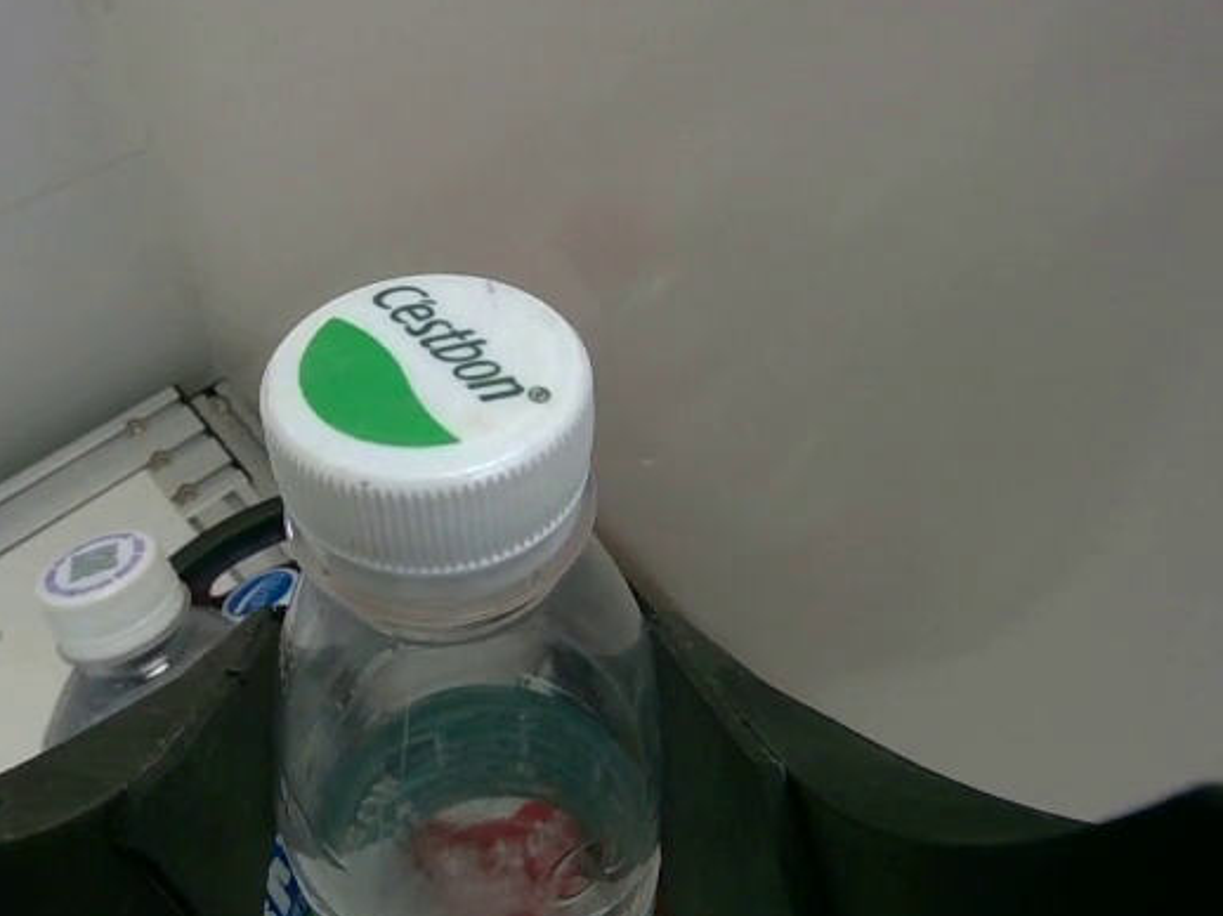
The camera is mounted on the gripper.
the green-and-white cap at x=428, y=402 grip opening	35 mm
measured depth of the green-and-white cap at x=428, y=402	99 mm
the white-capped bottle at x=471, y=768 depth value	119 mm
